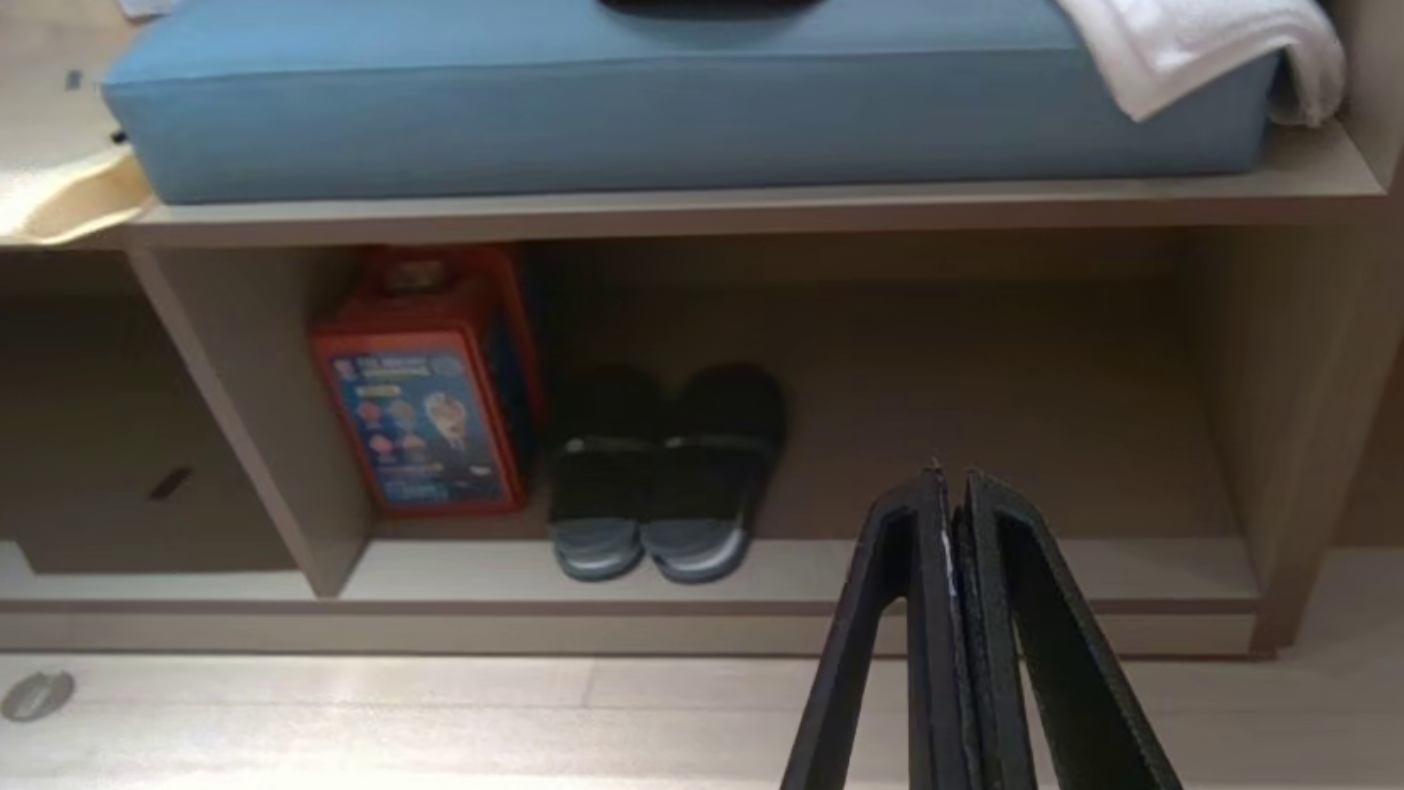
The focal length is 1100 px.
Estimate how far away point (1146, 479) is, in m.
1.005
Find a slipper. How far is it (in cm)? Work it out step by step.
Pixel: (727, 413)
Edge pixels: (662, 461), (765, 486)
Apparent span = sqrt((765 - 662)^2 + (486 - 461)^2) = 106 px
Real span: about 9.7 cm
Distance = focal length * real span / apparent span = 1100 * 9.7 / 106 = 100.7 cm
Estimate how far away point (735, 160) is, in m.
0.678
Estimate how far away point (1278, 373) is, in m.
0.845
